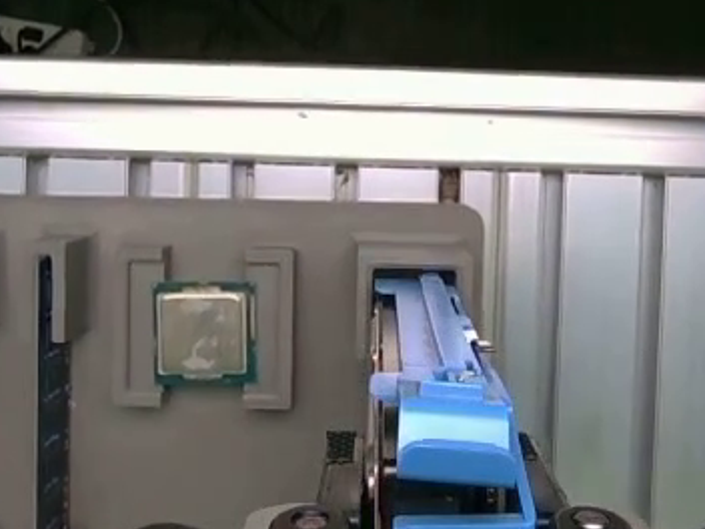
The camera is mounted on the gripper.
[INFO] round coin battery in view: no
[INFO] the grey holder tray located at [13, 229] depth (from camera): 11.6 in
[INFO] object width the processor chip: 1.4 in
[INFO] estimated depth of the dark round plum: no dark round plum in this image
